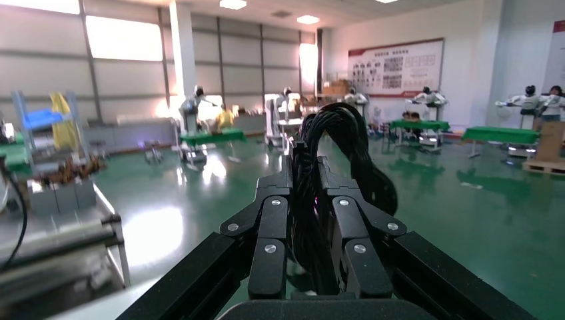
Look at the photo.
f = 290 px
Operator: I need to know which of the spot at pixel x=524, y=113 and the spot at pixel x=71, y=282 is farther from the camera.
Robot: spot at pixel x=524, y=113
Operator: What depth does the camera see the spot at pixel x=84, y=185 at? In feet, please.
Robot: 4.9
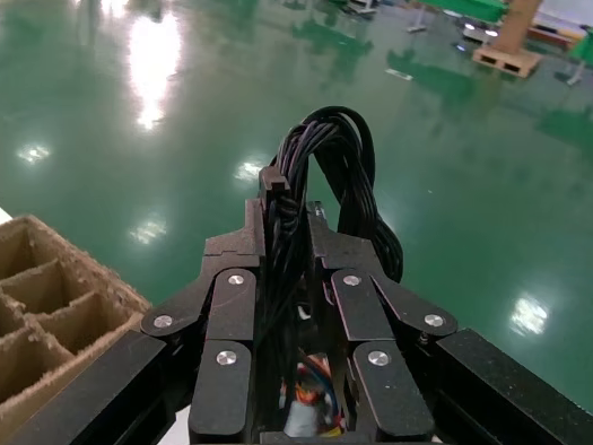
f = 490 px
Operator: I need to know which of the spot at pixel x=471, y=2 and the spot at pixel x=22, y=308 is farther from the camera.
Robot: spot at pixel x=471, y=2
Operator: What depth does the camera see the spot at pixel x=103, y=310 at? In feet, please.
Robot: 2.0
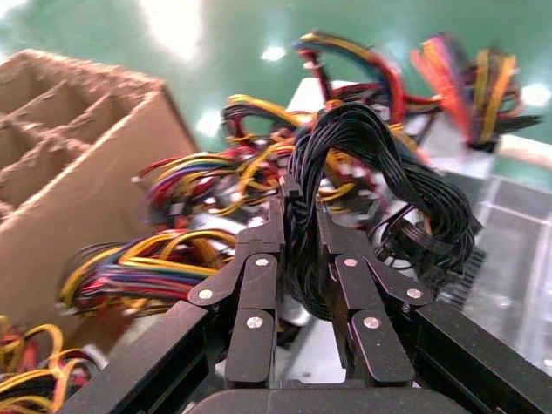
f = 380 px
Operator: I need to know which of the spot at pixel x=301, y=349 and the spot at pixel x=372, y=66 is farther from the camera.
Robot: spot at pixel x=372, y=66
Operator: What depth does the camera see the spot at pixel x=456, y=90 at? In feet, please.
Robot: 1.1
